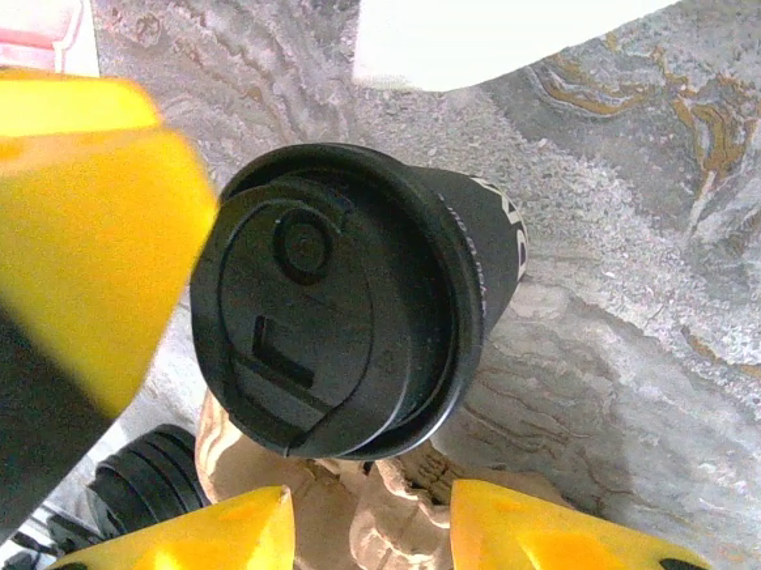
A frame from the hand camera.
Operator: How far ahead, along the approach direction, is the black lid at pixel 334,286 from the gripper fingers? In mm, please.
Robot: ~41 mm
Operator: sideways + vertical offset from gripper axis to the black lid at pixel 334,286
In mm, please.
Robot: 8 mm left, then 27 mm up
